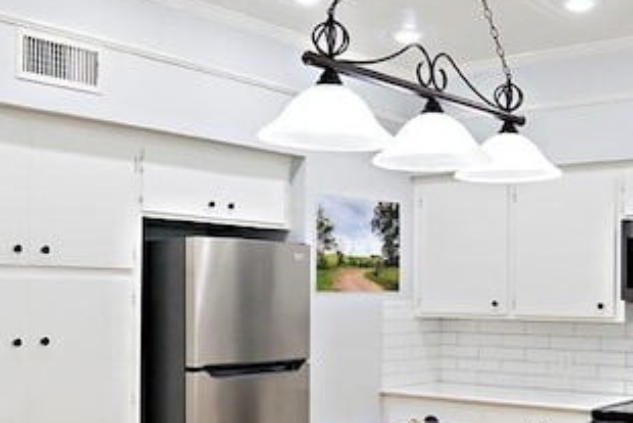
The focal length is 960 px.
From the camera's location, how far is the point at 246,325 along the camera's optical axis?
4267 mm

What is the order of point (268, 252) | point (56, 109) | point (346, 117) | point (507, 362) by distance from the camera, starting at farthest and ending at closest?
point (507, 362), point (268, 252), point (56, 109), point (346, 117)

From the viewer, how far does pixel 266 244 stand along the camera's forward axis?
173 inches

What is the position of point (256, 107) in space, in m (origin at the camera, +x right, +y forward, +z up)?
(-0.29, 4.58, 0.49)

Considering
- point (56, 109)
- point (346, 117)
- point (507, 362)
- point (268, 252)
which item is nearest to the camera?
point (346, 117)

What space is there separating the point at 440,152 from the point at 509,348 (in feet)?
10.6

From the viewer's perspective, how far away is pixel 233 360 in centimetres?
420

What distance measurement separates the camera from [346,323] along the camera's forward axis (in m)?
5.08

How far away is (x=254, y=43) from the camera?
4.60 metres

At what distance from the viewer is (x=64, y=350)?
3753 millimetres

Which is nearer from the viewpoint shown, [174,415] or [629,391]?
[174,415]

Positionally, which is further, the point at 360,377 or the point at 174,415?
the point at 360,377

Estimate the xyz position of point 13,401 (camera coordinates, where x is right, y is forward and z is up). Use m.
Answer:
(-1.15, 3.56, -0.72)

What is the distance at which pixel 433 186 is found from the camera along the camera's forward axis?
18.3 feet

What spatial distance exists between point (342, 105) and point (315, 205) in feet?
8.72

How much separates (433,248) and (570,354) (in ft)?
3.13

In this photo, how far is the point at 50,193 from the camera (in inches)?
147

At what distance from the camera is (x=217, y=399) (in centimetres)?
411

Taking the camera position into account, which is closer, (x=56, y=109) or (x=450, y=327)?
(x=56, y=109)

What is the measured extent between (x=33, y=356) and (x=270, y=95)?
68.4 inches

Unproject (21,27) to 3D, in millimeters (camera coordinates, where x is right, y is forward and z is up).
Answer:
(-1098, 3606, 680)

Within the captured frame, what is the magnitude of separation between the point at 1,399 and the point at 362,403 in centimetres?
221

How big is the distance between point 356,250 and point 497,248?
768 millimetres
